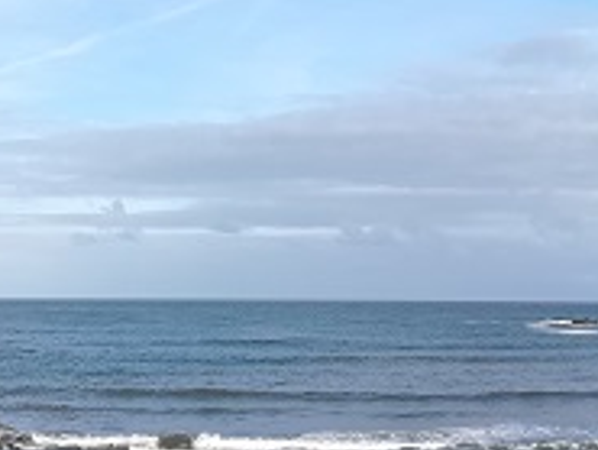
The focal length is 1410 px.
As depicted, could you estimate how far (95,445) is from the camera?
37.7 metres

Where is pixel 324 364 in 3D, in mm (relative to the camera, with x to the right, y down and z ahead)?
(1375, 7115, 73347)

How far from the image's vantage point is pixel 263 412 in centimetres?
4678

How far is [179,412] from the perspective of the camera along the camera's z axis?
47337 millimetres

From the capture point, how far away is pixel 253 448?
3609 cm

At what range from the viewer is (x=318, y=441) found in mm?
37316

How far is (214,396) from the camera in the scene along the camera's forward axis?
5319cm

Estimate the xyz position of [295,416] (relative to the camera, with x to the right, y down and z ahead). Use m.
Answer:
(-0.05, 6.06, 45.67)

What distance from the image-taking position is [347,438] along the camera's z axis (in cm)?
3800

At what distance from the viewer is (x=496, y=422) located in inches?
1662

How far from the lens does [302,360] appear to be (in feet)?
252

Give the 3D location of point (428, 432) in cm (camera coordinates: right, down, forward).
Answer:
(356, 577, 3936)
